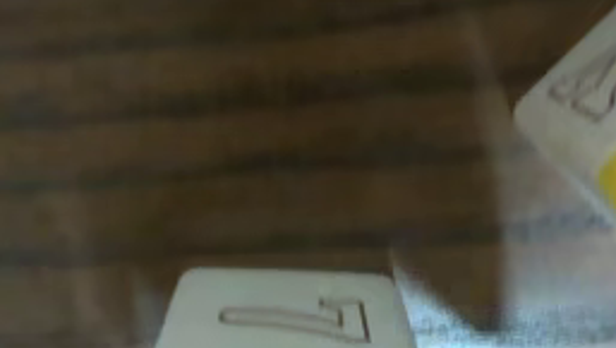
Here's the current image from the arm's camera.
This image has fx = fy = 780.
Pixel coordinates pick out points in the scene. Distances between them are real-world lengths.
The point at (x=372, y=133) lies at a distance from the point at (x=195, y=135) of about 0.9 in.
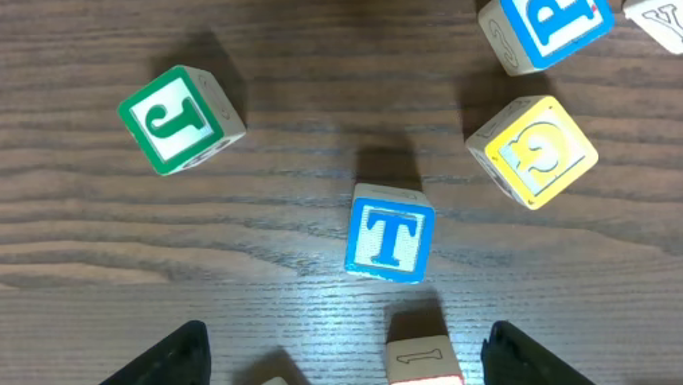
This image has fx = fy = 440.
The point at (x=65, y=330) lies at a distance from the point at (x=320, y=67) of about 6.8 in.
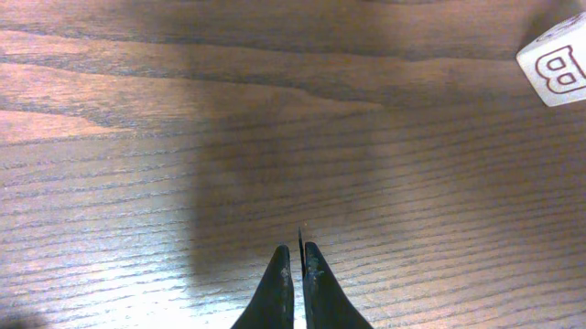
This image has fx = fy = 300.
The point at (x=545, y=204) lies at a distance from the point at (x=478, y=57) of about 3.0 in.
